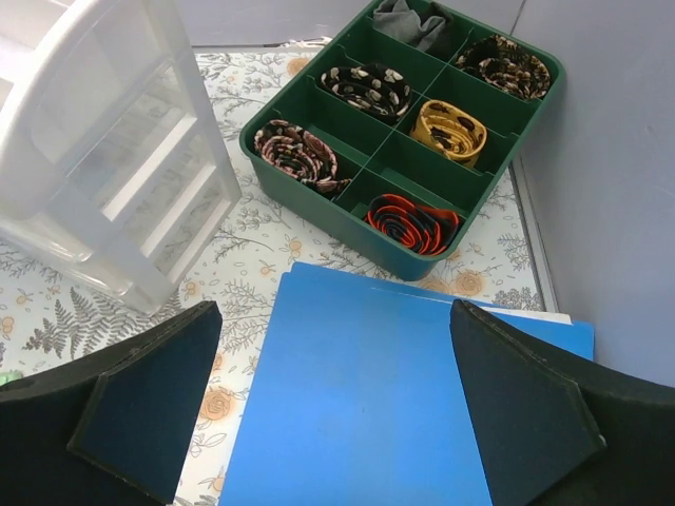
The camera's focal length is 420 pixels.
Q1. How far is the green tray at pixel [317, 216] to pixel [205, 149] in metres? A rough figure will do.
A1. 0.13 m

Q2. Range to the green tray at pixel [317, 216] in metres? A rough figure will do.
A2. 0.43 m

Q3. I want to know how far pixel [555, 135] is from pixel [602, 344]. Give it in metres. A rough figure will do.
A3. 0.24 m

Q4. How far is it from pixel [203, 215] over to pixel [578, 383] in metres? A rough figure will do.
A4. 0.40 m

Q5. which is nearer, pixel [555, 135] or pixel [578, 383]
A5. Pixel [578, 383]

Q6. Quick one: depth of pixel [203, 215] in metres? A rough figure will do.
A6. 0.43 m

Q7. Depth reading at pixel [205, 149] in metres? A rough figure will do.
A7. 0.37 m

